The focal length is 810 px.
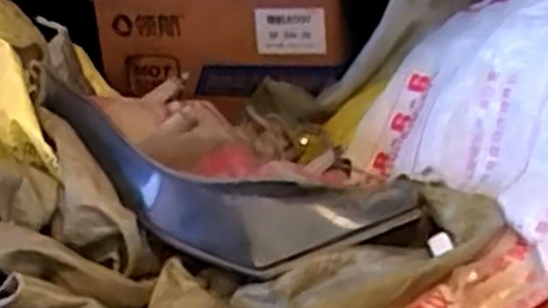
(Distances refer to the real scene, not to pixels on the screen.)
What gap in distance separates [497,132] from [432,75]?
15.3 cm

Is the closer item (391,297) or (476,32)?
(391,297)

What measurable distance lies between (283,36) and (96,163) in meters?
0.395

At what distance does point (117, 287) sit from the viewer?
71.4 cm

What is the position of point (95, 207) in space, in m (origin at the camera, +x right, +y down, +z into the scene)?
(-0.169, 0.051, 0.754)

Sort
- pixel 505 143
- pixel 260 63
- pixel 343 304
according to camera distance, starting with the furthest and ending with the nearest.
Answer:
pixel 260 63, pixel 505 143, pixel 343 304

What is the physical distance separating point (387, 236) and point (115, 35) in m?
0.589

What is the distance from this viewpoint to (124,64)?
119.0 cm

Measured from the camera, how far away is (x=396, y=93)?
97.5 centimetres

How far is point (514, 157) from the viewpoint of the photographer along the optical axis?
0.768 meters

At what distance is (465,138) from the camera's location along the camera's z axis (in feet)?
2.678

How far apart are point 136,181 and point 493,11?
416 mm

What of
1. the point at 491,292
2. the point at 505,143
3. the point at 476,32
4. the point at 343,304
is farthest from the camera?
the point at 476,32

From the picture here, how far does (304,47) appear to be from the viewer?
3.596 feet

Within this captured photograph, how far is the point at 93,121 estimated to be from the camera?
32.38 inches

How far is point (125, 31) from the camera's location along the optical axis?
1.160 m

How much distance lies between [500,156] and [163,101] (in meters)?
0.350

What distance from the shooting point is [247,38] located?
111.7 cm

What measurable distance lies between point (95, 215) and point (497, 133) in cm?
38.8

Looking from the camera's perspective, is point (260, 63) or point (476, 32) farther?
point (260, 63)

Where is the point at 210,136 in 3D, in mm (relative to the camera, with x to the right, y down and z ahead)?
(-69, -19, 875)

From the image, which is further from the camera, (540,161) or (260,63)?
(260,63)

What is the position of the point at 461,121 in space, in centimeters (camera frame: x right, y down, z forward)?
(18.3, -3.2, 82.2)
